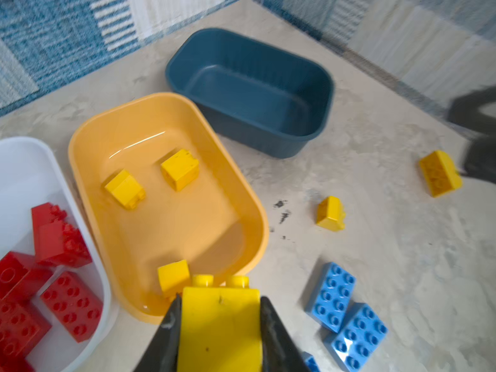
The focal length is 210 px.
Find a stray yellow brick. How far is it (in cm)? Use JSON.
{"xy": [329, 216], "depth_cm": 27.3}
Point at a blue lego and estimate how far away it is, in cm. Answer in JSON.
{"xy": [353, 345], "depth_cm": 22.6}
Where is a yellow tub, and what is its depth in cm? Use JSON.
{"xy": [204, 224], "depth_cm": 28.5}
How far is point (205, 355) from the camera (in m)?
0.078
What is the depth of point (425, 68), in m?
0.425
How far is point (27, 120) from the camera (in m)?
0.340
